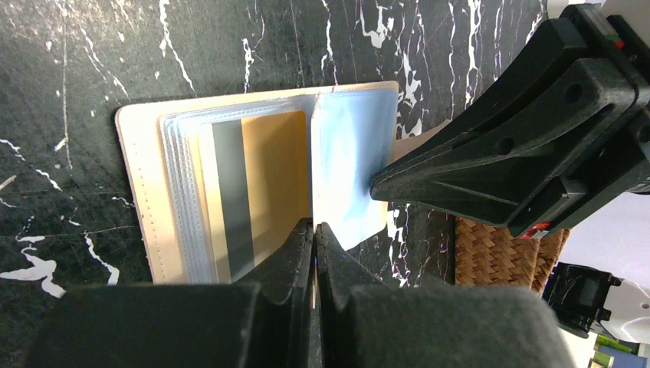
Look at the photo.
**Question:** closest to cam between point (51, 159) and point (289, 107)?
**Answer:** Point (51, 159).

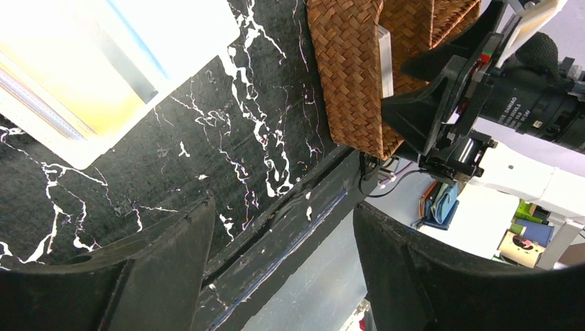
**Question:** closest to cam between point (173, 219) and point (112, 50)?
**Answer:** Point (173, 219).

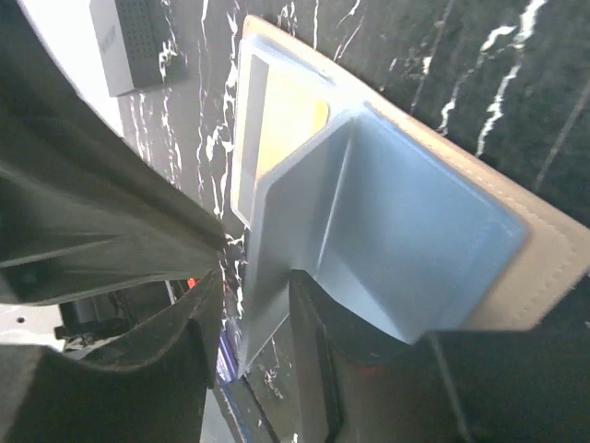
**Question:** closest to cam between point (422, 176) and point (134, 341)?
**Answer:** Point (134, 341).

